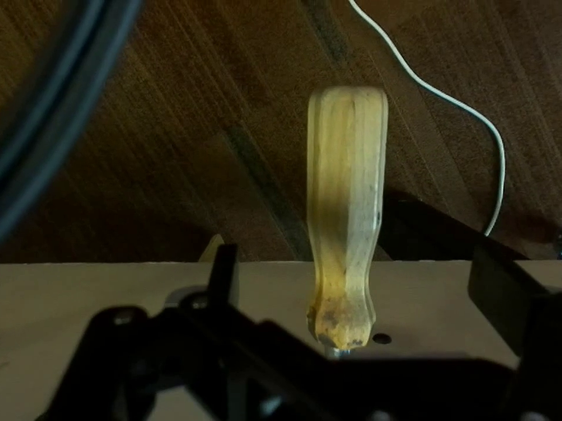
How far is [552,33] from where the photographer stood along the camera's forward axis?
101.6cm

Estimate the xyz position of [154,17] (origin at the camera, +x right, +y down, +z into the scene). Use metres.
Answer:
(-0.280, -0.430, 0.949)

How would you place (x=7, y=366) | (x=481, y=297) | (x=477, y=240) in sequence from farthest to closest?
(x=477, y=240) → (x=7, y=366) → (x=481, y=297)

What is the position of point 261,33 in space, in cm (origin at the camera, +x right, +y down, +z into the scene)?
(-4.3, -40.1, 97.1)

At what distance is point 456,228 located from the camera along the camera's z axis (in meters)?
0.755

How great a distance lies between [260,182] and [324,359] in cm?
95.8

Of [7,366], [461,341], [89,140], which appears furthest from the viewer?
[89,140]

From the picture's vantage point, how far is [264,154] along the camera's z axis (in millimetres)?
1027

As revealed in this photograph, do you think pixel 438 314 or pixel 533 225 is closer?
pixel 438 314

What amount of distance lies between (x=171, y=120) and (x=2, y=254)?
1.746 feet

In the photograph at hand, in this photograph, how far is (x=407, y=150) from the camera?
1051mm

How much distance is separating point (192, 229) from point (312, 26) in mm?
552

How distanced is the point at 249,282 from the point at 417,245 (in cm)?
41.7

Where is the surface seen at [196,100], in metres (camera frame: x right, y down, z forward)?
(-0.196, -0.254, 0.991)

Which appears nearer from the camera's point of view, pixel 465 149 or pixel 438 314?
pixel 438 314

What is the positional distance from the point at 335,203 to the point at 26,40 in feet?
3.329

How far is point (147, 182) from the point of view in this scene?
102.0cm

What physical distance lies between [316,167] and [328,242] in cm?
3.6

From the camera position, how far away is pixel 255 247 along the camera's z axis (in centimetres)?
107.1

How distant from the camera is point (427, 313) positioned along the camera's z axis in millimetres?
363

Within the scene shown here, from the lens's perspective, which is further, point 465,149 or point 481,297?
point 465,149

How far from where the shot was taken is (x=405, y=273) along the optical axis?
0.451 m

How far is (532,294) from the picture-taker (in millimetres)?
127
